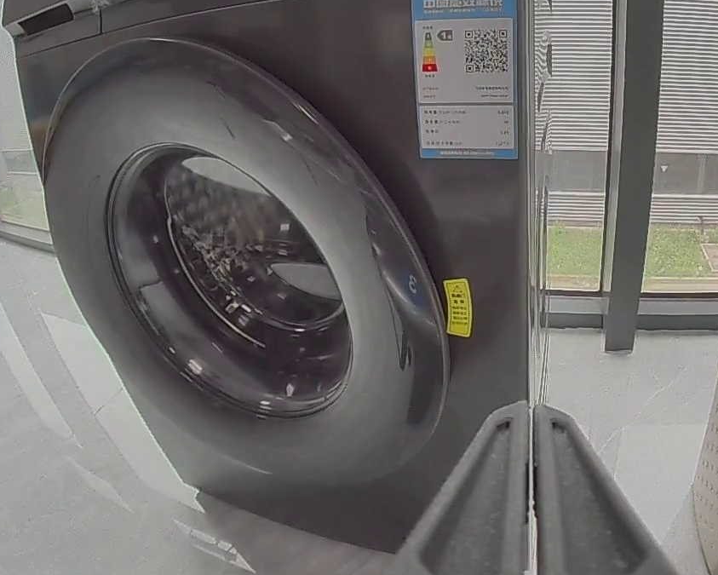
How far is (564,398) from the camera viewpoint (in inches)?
32.15

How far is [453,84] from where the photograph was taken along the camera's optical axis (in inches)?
9.87

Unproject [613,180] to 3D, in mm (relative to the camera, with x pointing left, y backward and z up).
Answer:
(-481, -734, 194)

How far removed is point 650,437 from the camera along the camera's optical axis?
67.8 cm

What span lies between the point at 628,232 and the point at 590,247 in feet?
0.568

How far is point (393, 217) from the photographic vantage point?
32.4 centimetres

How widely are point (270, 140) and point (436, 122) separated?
0.136 metres

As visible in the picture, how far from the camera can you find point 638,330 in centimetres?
90.3

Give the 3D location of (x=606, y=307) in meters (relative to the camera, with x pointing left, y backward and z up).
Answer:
(-0.508, -0.843, -0.061)

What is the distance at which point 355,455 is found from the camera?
0.518 m

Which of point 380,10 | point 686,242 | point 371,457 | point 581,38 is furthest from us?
point 686,242

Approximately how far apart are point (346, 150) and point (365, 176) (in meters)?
0.023

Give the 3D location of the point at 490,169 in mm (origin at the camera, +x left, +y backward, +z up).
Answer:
(-83, -271, 75)

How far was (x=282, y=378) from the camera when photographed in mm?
550

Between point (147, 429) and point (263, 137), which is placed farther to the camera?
point (147, 429)

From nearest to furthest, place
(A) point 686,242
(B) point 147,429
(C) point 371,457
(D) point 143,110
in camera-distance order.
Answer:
(D) point 143,110 < (C) point 371,457 < (A) point 686,242 < (B) point 147,429

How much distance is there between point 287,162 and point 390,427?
278mm

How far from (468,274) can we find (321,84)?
0.171m

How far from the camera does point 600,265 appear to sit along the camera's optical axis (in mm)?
911

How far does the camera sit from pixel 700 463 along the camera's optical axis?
0.526 meters

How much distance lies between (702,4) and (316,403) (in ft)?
2.932

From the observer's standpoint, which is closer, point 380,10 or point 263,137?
point 380,10

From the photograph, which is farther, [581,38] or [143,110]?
[581,38]
